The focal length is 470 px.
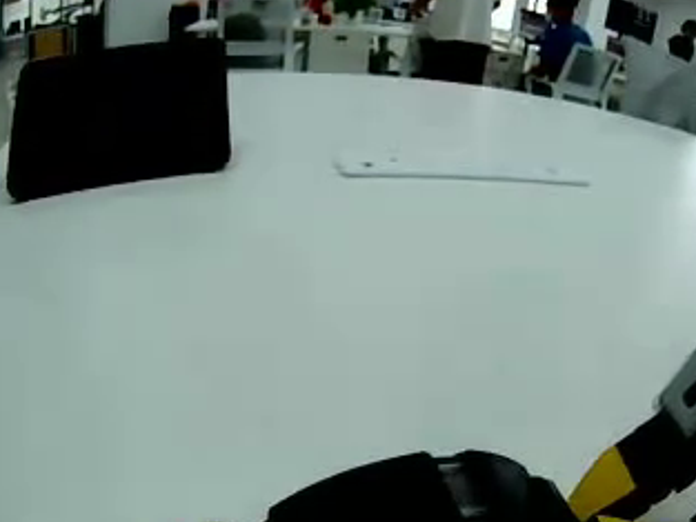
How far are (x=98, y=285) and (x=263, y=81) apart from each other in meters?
0.661

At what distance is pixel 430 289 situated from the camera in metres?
0.289

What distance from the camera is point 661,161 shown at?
0.704 meters

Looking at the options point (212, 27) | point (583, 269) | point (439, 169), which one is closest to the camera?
point (583, 269)

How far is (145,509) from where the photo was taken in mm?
153

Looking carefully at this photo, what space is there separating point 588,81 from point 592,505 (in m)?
2.993

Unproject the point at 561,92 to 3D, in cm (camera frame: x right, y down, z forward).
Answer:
(127.0, -107.5, 257.9)

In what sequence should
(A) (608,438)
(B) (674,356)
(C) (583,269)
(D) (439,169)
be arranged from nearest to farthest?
(A) (608,438) → (B) (674,356) → (C) (583,269) → (D) (439,169)

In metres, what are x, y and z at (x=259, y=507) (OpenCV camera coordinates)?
(-0.037, 0.091, 0.160)

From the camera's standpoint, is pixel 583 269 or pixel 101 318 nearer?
pixel 101 318

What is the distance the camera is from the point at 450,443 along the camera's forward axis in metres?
0.190

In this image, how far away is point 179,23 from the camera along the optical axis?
13.543 ft

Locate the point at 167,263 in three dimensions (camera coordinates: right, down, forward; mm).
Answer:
(-119, 0, 296)

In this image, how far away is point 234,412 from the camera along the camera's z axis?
199 mm

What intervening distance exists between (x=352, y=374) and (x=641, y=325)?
0.200 metres

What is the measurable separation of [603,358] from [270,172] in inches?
12.84

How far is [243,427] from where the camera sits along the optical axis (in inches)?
7.55

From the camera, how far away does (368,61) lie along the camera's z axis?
10.082 feet

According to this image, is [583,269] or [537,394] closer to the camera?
[537,394]

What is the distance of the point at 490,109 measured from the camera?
0.795m

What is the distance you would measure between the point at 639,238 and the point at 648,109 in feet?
4.690

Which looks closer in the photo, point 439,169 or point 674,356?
point 674,356

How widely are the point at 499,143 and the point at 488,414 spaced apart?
1.586ft
